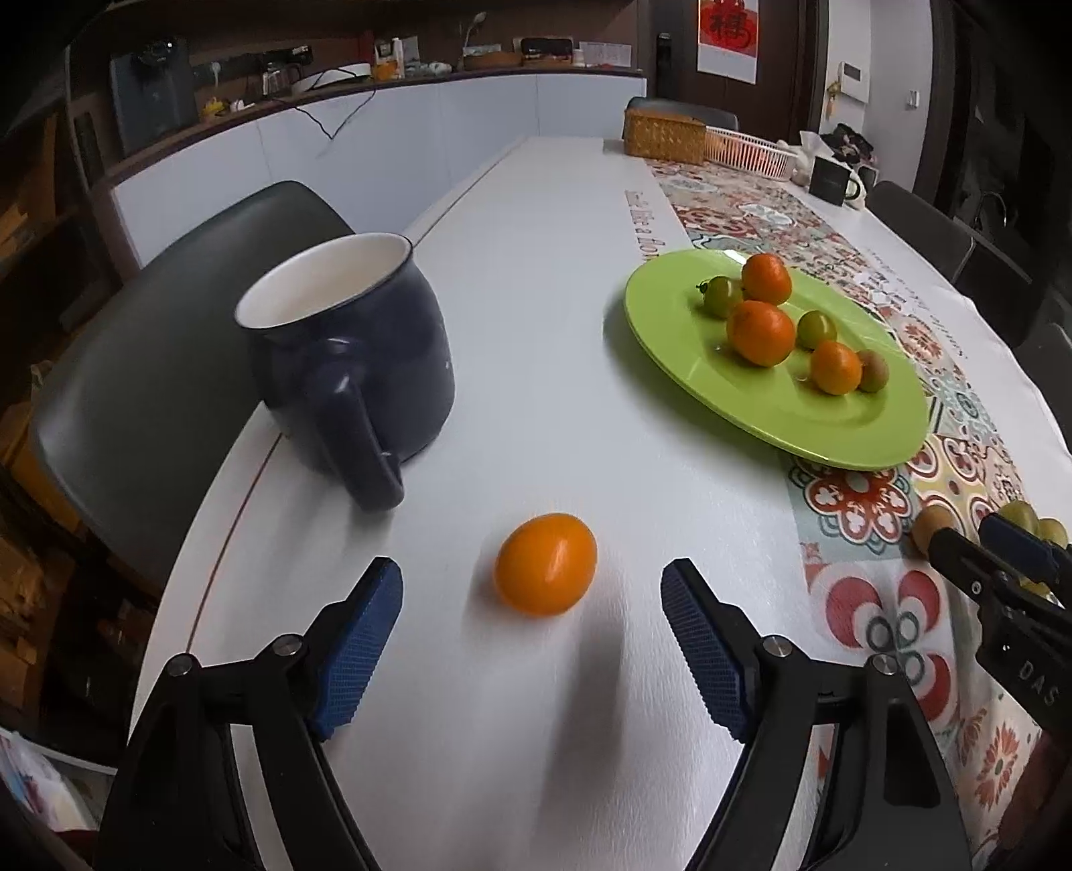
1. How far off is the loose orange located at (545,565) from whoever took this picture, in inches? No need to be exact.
Around 5 inches
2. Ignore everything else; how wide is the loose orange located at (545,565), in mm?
Around 32 millimeters
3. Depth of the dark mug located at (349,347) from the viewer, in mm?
Around 125 millimeters
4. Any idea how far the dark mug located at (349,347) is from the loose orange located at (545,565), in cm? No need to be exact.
Around 10 centimeters
